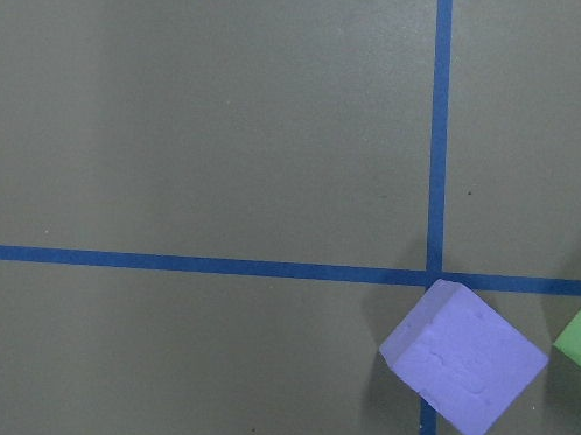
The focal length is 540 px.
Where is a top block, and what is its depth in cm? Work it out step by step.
Location: (454, 350)
Edges: (410, 311), (512, 401)
Apparent size = sqrt((512 - 410)**2 + (401 - 311)**2) = 136 px
Actual size ~ 7.3 cm
Distance from the camera = focal length * actual size / apparent size = 540 * 7.3 / 136 = 29.0 cm
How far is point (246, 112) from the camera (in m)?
0.369
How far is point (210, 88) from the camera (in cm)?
37.2
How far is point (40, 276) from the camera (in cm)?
37.0
